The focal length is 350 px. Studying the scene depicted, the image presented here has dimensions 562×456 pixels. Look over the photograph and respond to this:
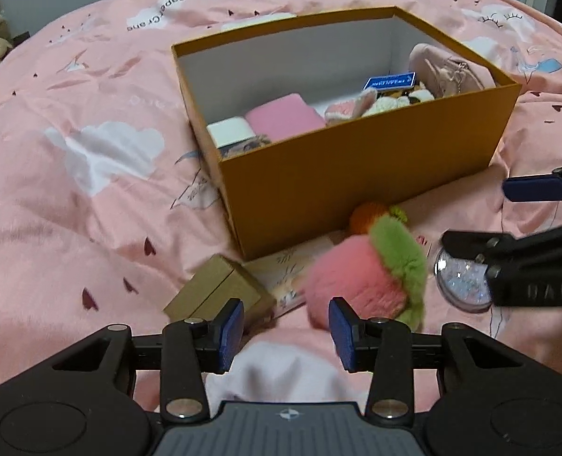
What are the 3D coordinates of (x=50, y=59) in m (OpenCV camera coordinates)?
(-0.524, -0.378, 0.598)

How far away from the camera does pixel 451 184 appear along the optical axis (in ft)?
1.089

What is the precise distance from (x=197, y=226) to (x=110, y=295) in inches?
4.87

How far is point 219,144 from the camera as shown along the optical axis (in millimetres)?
344

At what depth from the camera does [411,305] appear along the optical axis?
0.753 ft

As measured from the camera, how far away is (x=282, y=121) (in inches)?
14.83

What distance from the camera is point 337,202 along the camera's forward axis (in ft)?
0.924

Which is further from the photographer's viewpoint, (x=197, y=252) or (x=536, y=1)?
(x=536, y=1)

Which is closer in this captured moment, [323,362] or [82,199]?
[323,362]

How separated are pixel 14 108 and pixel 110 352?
0.444 m

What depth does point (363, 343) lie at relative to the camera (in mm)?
95

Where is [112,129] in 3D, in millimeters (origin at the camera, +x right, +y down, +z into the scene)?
(-192, -111, 353)

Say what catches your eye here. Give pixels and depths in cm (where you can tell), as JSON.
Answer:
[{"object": "glittery clear disc", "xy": [465, 285]}, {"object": "small crochet fruit charm", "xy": [369, 215]}, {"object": "printed card", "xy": [282, 276], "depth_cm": 27.8}, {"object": "open orange box", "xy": [357, 187], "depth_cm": 27.8}, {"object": "small gold box", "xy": [216, 295]}]

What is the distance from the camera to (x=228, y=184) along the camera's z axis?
0.223m

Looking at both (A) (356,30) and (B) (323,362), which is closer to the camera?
(B) (323,362)

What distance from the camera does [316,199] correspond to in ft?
0.881

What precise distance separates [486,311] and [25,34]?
2.513m

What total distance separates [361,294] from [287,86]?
1.016 feet
